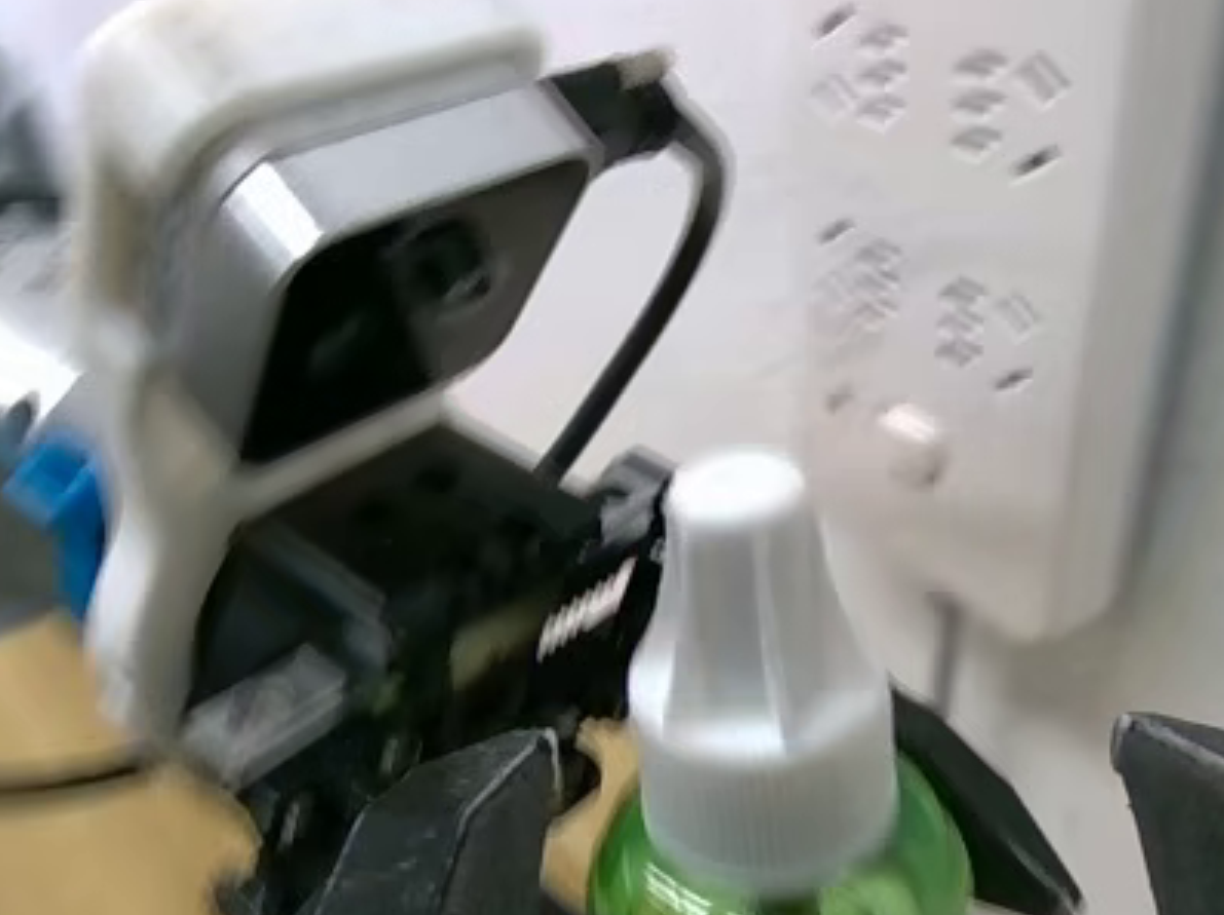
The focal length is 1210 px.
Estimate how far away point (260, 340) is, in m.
0.126
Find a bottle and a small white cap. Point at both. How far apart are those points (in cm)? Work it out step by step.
Bottle: pixel (781, 864), depth ~ 13.7 cm
Small white cap: pixel (759, 710), depth ~ 13.2 cm
Gap in the image plane ~ 1.8 cm
Depth gap = 13.7 - 13.2 = 0.5 cm
Straight-line distance = sqrt(gap in the image plane**2 + depth gap**2) = sqrt(1.8**2 + 0.5**2) = 1.9 cm
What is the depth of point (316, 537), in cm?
15.8
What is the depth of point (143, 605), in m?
0.159
